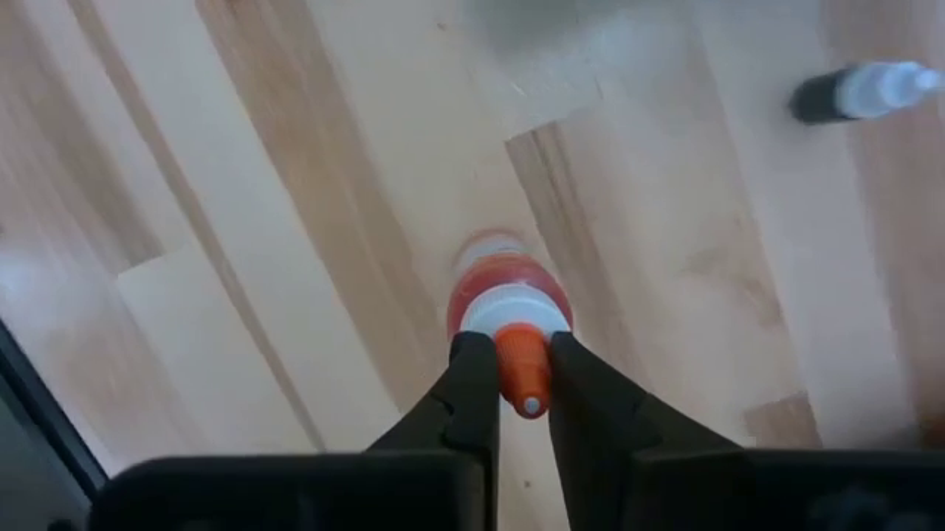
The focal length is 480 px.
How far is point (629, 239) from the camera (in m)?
0.210
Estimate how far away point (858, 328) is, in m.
0.217
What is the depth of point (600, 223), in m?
0.209
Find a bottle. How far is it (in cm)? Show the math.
Pixel: (871, 89)
Edge pixels: (861, 64), (871, 117)
Apparent size = sqrt((871 - 861)^2 + (117 - 64)^2) = 54 px
Physical size ≈ 1.9 cm
Depth = focal length * physical size / apparent size = 480 * 1.9 / 54 = 16.9 cm
